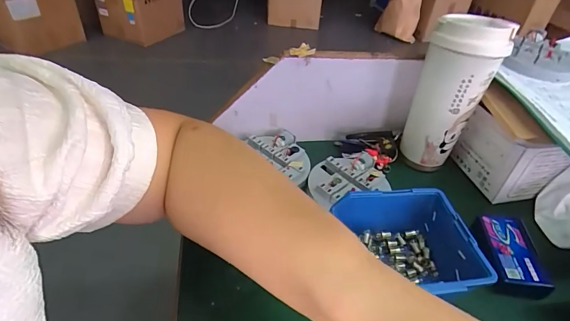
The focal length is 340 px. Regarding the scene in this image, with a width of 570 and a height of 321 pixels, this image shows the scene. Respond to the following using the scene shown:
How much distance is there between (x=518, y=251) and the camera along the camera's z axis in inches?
13.96

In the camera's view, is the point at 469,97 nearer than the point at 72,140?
No

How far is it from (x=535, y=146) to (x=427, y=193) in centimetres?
14.1

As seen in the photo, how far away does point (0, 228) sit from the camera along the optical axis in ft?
0.570

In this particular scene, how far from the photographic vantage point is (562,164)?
1.361 ft

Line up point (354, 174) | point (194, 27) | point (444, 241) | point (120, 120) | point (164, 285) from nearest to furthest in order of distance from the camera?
1. point (120, 120)
2. point (444, 241)
3. point (354, 174)
4. point (164, 285)
5. point (194, 27)

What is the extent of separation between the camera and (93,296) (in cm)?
123.6

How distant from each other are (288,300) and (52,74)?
0.206m

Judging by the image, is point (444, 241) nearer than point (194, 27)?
Yes

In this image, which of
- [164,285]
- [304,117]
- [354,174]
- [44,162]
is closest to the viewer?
[44,162]

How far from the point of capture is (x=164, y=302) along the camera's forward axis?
1.256 metres

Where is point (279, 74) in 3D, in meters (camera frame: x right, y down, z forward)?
(-0.006, -0.105, 0.421)

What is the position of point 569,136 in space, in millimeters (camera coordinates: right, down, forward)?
(290, -24, 335)

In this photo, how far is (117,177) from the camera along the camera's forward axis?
0.229 meters

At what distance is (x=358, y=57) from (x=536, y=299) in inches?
13.17

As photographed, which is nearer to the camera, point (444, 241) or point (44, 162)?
point (44, 162)

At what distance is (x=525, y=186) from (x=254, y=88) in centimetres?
36.8

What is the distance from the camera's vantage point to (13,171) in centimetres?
18.7

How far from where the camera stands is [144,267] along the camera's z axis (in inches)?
49.69

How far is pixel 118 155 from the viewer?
22.6 centimetres

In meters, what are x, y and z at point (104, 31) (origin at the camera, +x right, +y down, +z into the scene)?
(-1.186, -0.852, 2.322)

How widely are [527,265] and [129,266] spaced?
125.1 centimetres

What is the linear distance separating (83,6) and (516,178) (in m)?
2.494
